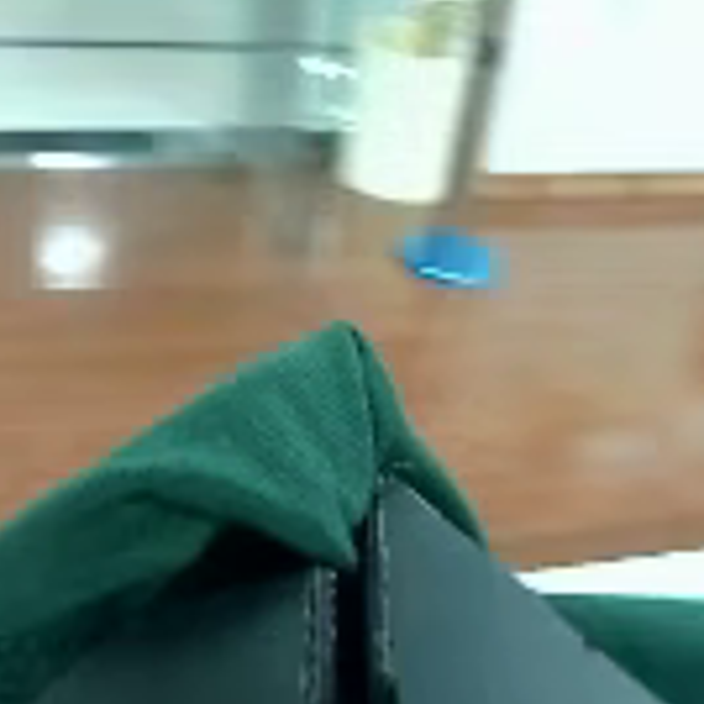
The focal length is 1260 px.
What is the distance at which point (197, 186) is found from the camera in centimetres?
318.6

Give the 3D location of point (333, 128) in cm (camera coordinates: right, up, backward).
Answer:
(-4.9, 59.7, -335.8)

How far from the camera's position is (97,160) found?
10.482ft

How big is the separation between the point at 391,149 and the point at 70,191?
2.713 ft

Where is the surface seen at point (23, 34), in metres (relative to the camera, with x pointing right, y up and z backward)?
(-0.787, 0.763, -3.014)

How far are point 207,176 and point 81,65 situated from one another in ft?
1.357

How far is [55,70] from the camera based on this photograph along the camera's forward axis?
10.143ft

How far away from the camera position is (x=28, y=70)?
10.058 feet

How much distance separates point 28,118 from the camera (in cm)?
312.5

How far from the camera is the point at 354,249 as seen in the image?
3054 mm

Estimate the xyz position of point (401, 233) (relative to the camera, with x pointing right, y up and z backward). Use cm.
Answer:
(12.5, 29.6, -315.3)

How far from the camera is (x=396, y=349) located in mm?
2742

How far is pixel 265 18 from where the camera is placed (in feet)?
10.383

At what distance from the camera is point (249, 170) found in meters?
3.294
